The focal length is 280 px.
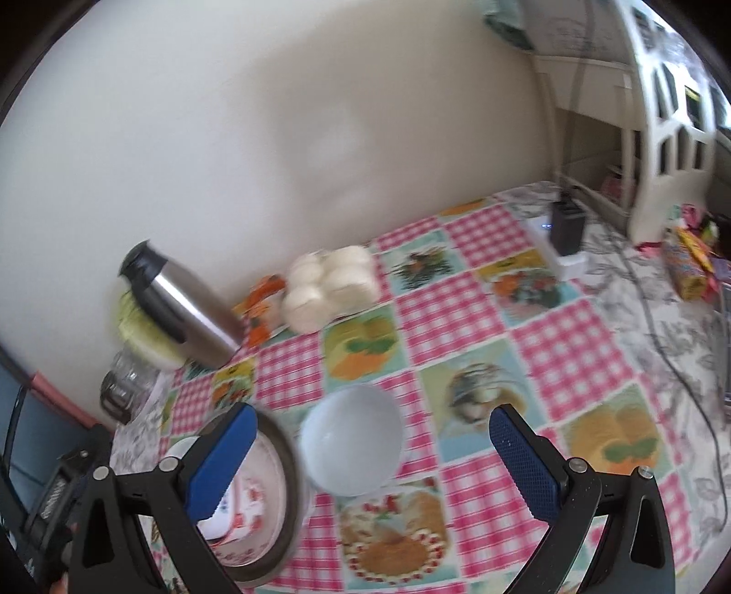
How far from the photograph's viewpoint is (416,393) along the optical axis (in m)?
0.314

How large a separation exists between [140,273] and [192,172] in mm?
224

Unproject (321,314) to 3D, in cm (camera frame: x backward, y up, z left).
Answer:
(-41.0, 1.2, 7.2)

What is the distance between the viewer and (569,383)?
243 millimetres

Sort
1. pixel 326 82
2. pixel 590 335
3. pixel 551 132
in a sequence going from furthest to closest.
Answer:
pixel 551 132, pixel 326 82, pixel 590 335

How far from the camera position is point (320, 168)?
459mm

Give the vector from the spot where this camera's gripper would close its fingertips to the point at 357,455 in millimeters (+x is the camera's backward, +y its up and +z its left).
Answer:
(-137, -101, 15)

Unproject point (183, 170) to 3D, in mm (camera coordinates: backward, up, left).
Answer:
(-392, 291, 358)

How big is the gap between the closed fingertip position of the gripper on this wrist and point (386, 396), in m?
0.145

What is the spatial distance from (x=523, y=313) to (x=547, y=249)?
108 mm

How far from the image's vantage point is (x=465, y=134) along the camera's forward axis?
433 millimetres

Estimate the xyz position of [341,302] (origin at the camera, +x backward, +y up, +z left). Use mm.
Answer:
(-402, 28, 42)

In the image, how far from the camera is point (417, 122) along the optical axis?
1.359ft

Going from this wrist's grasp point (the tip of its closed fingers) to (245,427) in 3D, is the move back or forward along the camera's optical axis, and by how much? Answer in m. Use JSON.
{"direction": "back", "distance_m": 0.033}

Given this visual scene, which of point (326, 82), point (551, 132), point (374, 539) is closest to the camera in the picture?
point (374, 539)

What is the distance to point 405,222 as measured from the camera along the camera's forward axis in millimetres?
561

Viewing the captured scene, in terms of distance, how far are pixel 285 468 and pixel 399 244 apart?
405 millimetres

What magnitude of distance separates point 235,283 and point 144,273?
26.4cm

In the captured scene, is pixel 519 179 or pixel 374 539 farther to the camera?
pixel 519 179

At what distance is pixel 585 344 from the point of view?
257 millimetres

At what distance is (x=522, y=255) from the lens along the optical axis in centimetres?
37.3

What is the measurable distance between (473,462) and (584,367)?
0.536 feet

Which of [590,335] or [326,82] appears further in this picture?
[326,82]

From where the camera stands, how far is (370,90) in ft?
1.193

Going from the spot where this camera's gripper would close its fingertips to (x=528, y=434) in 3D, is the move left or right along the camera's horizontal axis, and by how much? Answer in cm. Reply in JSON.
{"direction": "right", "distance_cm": 5.2}
